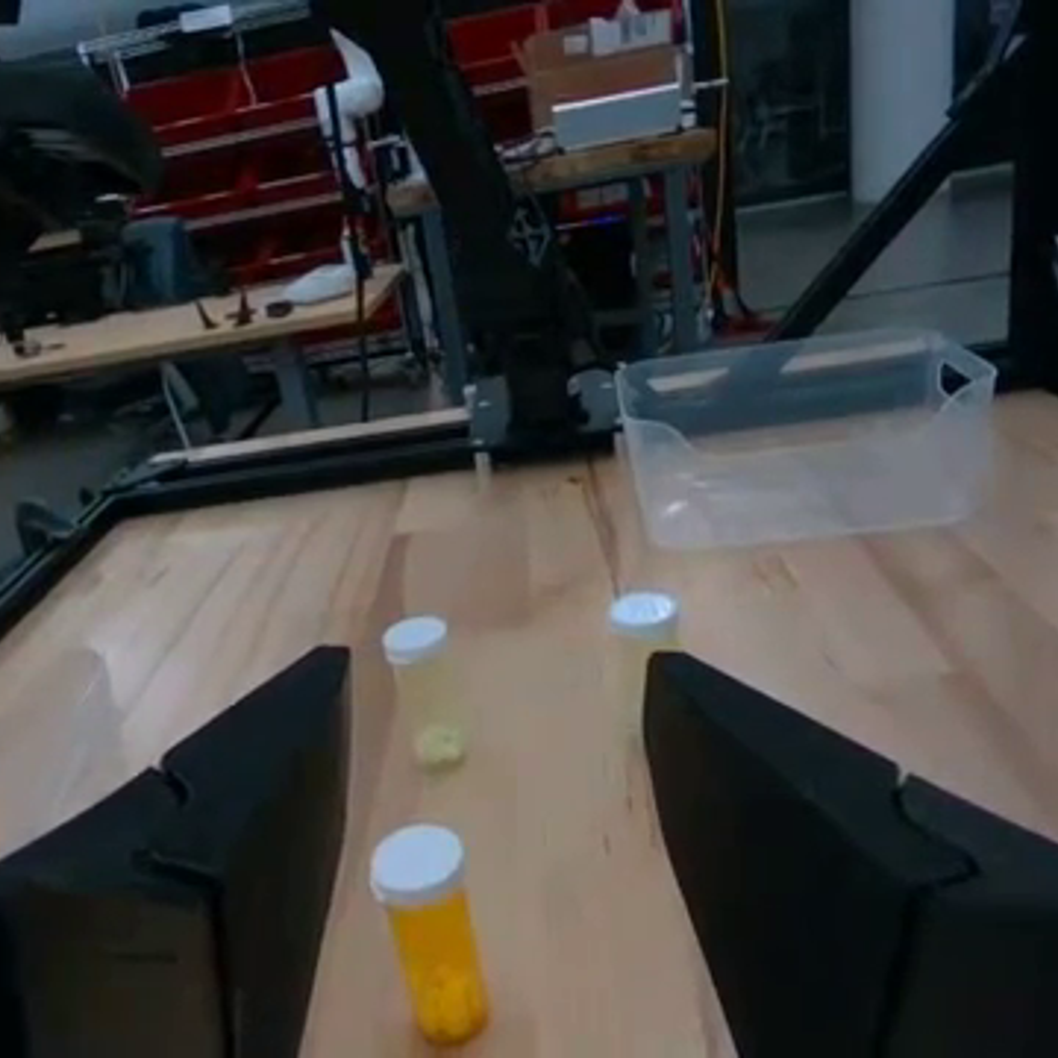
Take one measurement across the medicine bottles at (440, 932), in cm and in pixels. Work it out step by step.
Real size ≈ 2.2 cm
Endpoints: (394, 940), (472, 928)
Apparent size = √((472 - 394)² + (940 - 928)²) = 79 px
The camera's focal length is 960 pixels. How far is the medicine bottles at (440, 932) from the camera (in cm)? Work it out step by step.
Depth = focal length × real size / apparent size = 960 × 2.2 / 79 = 26.7 cm
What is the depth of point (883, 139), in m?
4.72
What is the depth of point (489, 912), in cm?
32.5
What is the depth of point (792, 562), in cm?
51.8
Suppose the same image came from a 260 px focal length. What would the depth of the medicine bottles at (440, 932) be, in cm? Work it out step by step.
Depth = focal length × real size / apparent size = 260 × 2.2 / 79 = 7.2 cm
